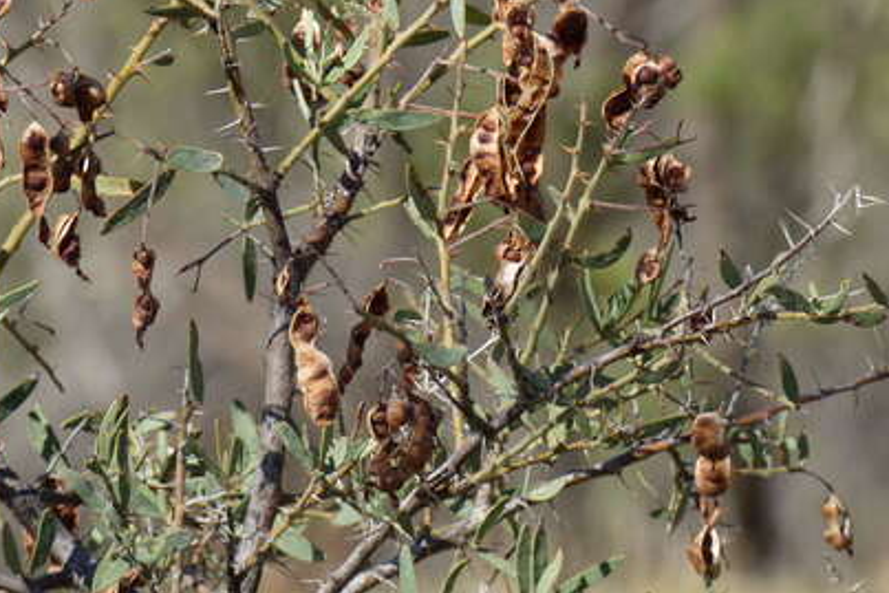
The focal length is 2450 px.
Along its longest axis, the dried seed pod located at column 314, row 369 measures 4.1 cm.
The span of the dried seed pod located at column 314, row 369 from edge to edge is 1.1 cm.
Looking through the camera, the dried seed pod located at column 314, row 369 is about 78.3 cm away.
